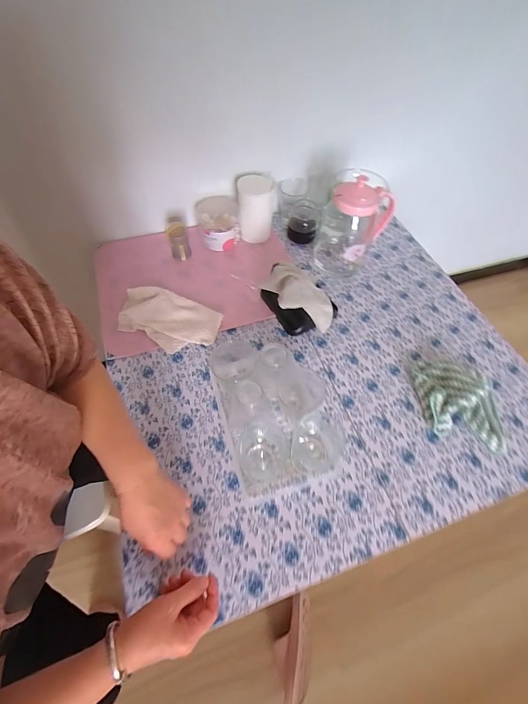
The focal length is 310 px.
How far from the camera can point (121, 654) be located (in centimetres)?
31.1

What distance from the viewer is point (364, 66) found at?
49.3 cm

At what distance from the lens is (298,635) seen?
0.78m

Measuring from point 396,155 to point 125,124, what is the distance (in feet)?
2.39

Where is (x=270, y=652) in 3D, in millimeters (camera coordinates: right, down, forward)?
(16, 747, 775)

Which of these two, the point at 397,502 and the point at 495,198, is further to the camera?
the point at 495,198

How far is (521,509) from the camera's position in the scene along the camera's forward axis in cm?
100.9

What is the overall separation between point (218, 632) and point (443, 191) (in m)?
1.48

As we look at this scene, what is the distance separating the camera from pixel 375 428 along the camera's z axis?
0.54 meters

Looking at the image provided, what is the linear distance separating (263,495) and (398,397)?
0.30 metres

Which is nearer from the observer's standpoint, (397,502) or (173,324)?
(397,502)

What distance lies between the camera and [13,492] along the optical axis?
0.733 feet

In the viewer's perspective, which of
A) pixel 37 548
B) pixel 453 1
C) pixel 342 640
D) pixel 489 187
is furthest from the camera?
pixel 489 187

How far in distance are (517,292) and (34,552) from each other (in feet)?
6.50

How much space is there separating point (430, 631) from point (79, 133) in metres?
1.29

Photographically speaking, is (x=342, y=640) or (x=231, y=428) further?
(x=342, y=640)

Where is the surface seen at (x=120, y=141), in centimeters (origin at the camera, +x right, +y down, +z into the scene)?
(-21.2, -31.0, 46.0)

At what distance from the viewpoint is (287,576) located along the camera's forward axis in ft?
1.40

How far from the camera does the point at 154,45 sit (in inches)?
10.62

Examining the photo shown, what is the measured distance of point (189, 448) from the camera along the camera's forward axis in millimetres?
509

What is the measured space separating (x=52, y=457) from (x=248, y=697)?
0.90 metres

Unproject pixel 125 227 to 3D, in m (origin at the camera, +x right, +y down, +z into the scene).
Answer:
(-0.305, -0.276, 0.689)

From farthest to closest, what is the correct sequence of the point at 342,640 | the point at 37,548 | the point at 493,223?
the point at 493,223 > the point at 342,640 > the point at 37,548
